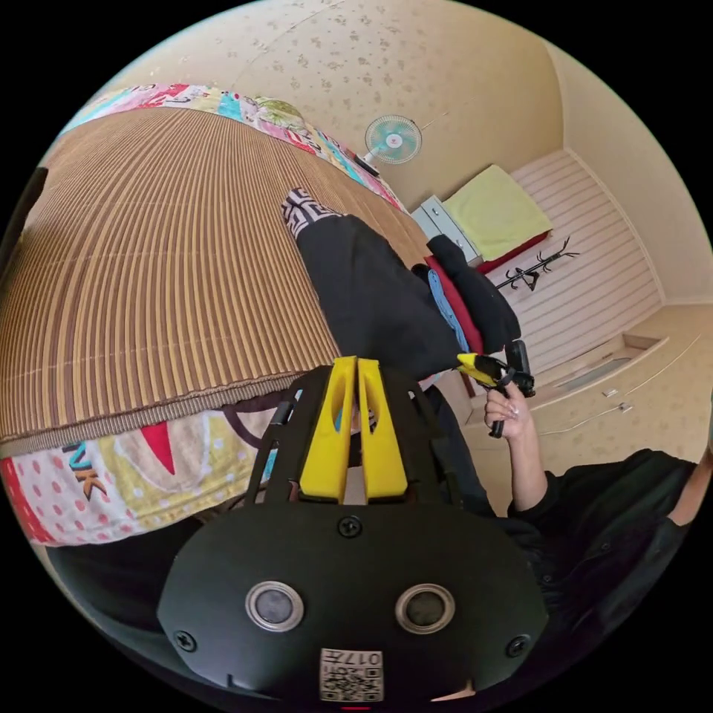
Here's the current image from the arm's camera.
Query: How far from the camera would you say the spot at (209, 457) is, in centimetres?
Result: 13.5
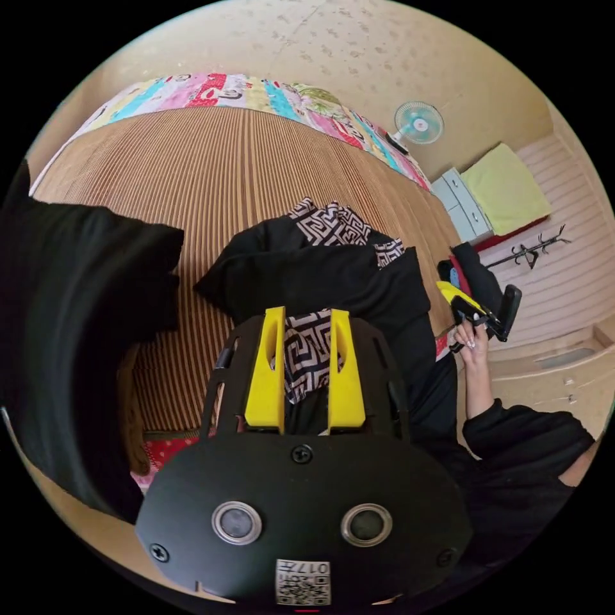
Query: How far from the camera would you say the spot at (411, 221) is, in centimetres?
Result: 63.2
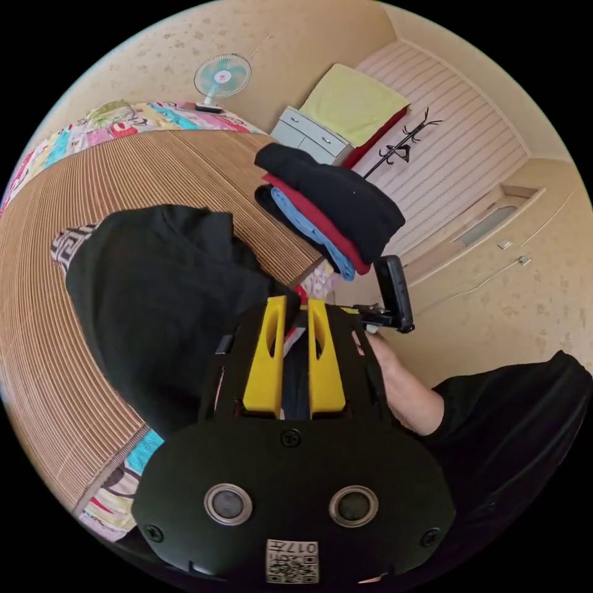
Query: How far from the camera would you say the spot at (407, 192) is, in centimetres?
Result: 171.8
